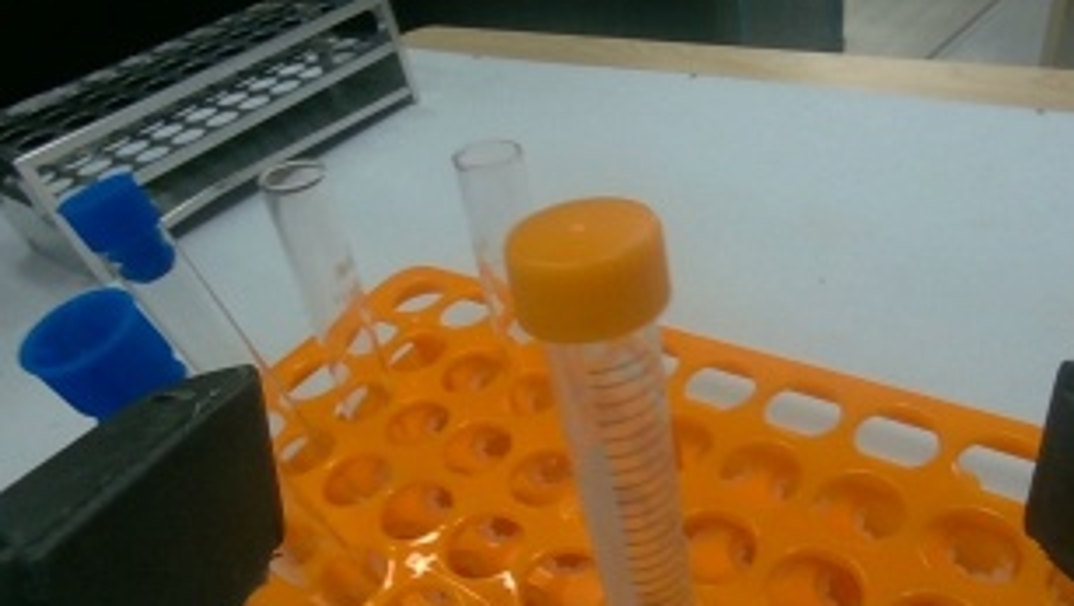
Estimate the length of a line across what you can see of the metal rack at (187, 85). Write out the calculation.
Real span ≈ 25.4 cm
Edges: (1, 209), (396, 39)
Span in pixels = √((396 − 1)² + (209 − 39)²) = 430 px
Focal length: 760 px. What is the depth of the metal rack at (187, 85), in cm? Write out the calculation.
Distance = focal length × real span / span in pixels = 760 × 25.4 / 430 = 44.9 cm
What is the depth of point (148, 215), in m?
0.160
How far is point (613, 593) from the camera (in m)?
0.132
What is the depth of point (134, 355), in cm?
10.5
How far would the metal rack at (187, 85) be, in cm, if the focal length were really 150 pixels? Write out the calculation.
Distance = focal length × real span / span in pixels = 150 × 25.4 / 430 = 8.9 cm
